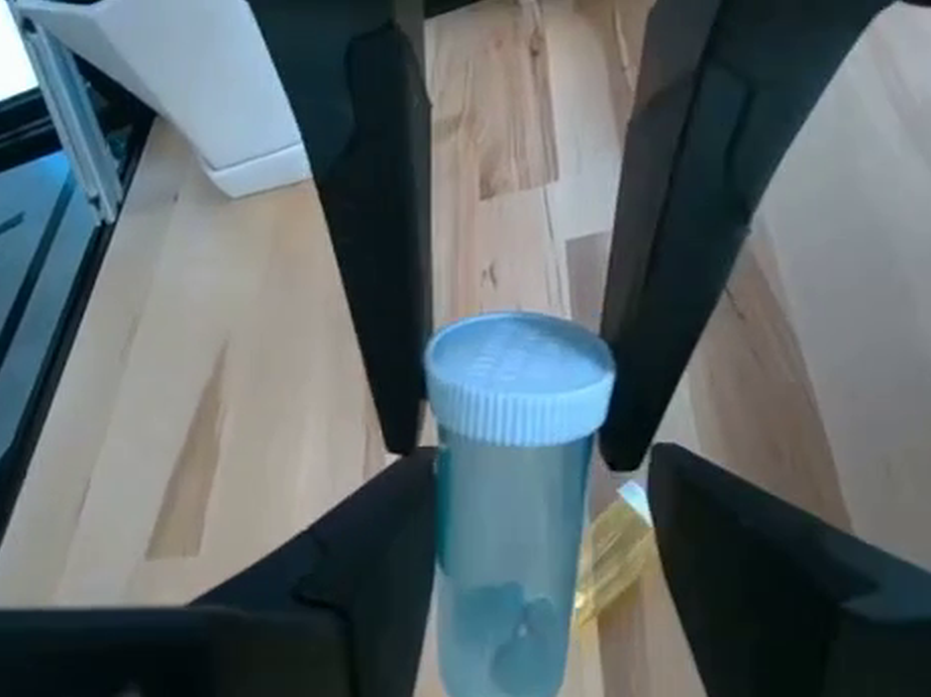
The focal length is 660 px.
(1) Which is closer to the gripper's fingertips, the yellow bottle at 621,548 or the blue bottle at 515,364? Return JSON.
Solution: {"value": "blue bottle"}
